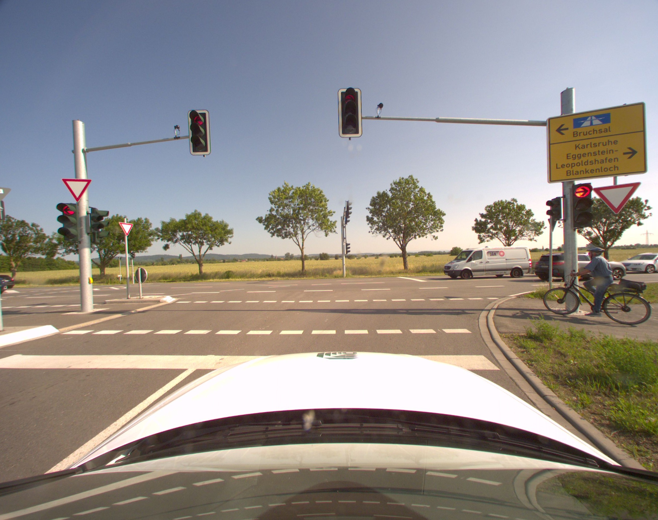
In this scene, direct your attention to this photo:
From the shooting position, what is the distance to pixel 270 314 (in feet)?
23.3

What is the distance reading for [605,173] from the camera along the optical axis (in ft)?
21.0

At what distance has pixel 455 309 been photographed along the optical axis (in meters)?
7.29

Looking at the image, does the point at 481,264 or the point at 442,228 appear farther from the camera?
the point at 442,228

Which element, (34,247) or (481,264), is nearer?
(481,264)

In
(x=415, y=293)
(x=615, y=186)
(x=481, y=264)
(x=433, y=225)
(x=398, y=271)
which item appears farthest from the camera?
(x=398, y=271)

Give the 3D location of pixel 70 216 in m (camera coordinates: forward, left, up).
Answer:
(7.65, 8.17, 1.28)

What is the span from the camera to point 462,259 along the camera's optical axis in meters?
18.2

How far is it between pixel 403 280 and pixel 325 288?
689 centimetres

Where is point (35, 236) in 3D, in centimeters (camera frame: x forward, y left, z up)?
(3705, 4489, 323)

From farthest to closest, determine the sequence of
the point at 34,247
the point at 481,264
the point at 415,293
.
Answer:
the point at 34,247, the point at 481,264, the point at 415,293

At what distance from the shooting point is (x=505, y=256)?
58.1ft

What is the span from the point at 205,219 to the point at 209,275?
24.9 ft

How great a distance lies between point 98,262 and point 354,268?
121ft

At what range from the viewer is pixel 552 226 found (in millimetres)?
9141

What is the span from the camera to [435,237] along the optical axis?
33.0 m

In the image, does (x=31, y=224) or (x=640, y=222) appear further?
(x=31, y=224)

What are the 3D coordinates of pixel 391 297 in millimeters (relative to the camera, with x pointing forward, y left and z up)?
(9682, -2264, -1517)

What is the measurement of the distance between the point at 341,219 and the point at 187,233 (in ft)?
80.7

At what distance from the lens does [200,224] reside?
31592 mm

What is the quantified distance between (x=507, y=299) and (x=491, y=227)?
29705 mm

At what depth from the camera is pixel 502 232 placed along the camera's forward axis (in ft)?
120

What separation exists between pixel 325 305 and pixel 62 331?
6.54 m
